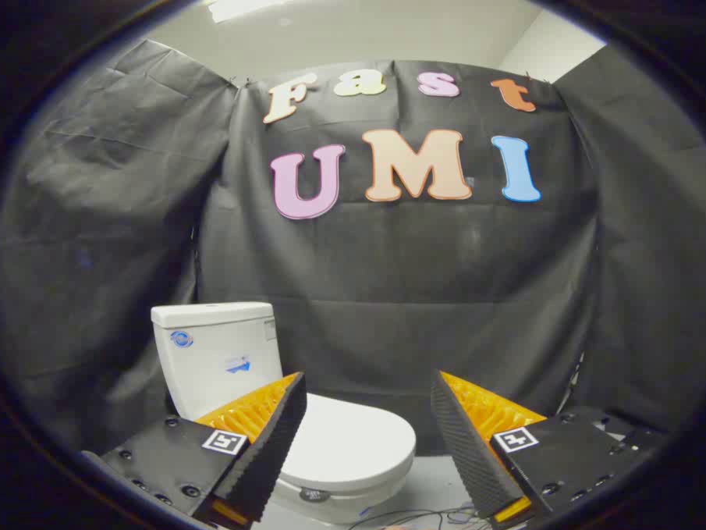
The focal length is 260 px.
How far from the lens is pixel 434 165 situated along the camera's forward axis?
2.526 ft

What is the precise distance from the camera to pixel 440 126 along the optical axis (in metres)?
0.764

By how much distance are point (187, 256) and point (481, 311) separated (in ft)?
3.669

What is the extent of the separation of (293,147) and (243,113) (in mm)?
456

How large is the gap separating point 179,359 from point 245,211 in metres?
0.695

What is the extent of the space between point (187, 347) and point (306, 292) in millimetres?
472

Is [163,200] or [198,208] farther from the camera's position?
[198,208]

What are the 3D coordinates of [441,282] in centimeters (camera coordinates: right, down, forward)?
(28.2, 6.2, 78.4)

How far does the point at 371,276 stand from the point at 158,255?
2.507ft

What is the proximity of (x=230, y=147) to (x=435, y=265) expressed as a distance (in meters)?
1.065

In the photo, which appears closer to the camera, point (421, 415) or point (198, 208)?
point (421, 415)

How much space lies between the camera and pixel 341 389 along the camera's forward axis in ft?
2.665

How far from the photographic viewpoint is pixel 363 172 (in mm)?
824

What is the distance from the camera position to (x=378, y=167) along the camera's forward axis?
0.805 metres

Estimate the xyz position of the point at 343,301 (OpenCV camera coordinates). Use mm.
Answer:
(-32, 139, 838)

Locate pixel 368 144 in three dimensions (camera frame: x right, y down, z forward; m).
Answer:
(0.046, -0.491, 0.809)

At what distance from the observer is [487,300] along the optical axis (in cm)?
75.4

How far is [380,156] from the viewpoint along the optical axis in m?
0.801

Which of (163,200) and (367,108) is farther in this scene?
(367,108)

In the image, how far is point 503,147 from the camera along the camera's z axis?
0.729 metres

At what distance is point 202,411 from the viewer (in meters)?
0.432
